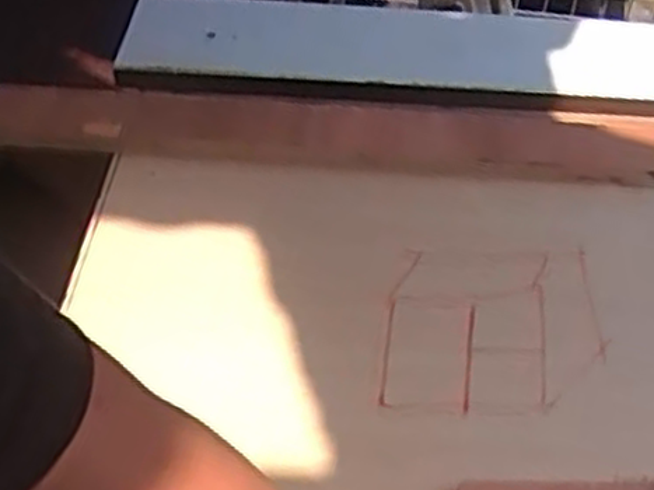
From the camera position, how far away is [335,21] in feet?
2.869

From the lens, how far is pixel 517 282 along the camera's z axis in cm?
70.1

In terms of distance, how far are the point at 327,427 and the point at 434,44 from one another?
0.390m

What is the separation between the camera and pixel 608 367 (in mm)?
649

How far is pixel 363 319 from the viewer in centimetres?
67.4

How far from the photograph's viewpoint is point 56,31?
7.691 ft

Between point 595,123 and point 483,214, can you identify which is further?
point 595,123

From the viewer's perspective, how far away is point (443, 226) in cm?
73.5

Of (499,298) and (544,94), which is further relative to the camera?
(544,94)

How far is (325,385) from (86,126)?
317mm

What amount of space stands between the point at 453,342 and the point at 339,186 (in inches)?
6.77

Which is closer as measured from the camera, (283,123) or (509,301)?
(509,301)

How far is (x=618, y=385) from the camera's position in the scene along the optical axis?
0.635 m

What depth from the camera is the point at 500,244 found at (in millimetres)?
721

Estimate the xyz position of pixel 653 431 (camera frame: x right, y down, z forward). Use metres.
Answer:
(0.210, 0.120, 0.603)

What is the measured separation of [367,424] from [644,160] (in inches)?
13.15

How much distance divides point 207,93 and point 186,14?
0.302 feet

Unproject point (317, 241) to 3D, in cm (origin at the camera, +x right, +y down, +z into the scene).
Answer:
(-0.6, -0.3, 72.7)

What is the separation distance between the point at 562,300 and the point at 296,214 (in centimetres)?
21.4

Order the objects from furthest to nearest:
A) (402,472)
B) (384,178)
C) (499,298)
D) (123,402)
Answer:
(384,178) > (499,298) > (402,472) > (123,402)

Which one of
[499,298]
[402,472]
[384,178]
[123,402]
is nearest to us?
[123,402]

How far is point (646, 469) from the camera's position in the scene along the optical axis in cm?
57.8

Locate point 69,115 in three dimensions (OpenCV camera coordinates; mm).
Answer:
(-211, -108, 807)
